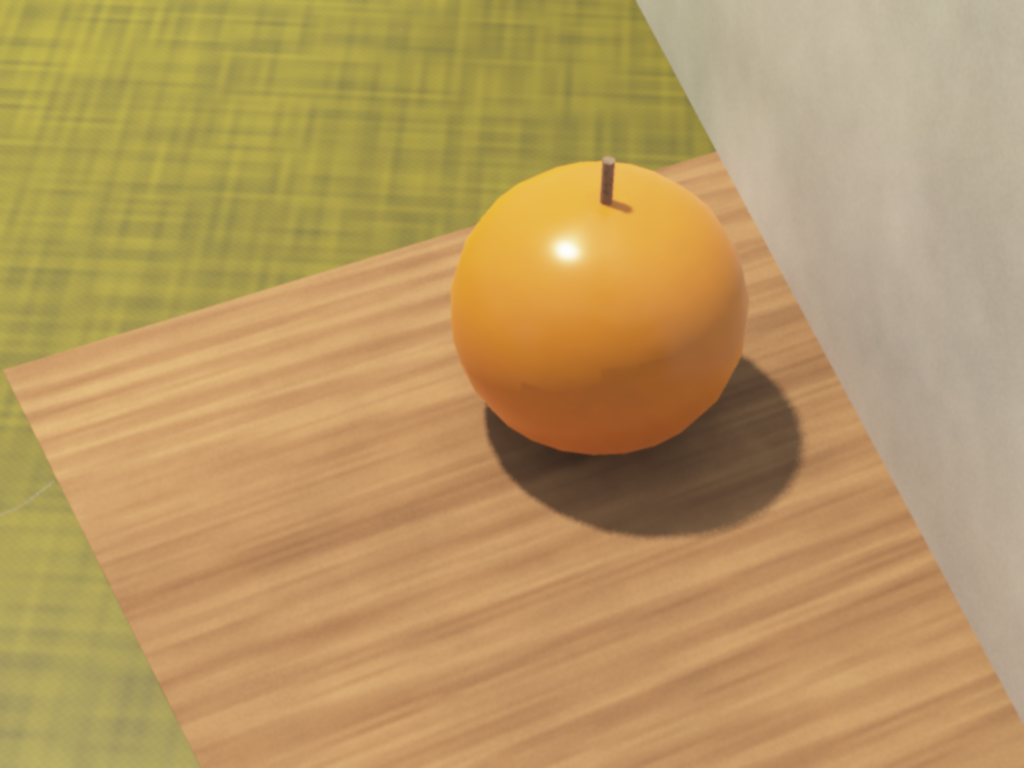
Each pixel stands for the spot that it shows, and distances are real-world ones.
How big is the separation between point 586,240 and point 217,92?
157 mm

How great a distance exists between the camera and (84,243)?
1.666 ft

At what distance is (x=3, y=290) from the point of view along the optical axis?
0.496 metres

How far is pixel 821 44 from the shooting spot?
0.458 m

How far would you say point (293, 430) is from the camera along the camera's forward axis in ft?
1.527

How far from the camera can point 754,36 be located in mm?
497

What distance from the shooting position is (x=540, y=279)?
0.427 metres

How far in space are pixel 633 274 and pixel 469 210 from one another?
0.334 feet

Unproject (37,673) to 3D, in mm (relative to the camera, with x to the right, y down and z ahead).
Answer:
(-89, 54, 418)

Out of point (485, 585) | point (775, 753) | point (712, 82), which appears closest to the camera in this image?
point (775, 753)

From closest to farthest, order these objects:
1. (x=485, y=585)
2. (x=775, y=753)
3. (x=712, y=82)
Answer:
(x=775, y=753) < (x=485, y=585) < (x=712, y=82)

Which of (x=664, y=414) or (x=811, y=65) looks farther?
(x=811, y=65)

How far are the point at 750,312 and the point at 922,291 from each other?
0.073 meters

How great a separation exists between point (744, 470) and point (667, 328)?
0.156 ft

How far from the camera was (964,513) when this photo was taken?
0.425 metres

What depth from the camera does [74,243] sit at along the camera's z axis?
508mm

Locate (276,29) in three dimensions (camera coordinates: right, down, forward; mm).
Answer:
(-60, -91, 570)

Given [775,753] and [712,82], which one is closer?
[775,753]

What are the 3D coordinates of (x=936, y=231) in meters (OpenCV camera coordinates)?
(0.079, -0.028, 0.416)

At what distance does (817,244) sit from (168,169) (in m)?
0.156

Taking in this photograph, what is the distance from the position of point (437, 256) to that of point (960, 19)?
15.4 centimetres

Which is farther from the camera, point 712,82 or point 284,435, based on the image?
point 712,82

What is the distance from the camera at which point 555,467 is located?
459 millimetres
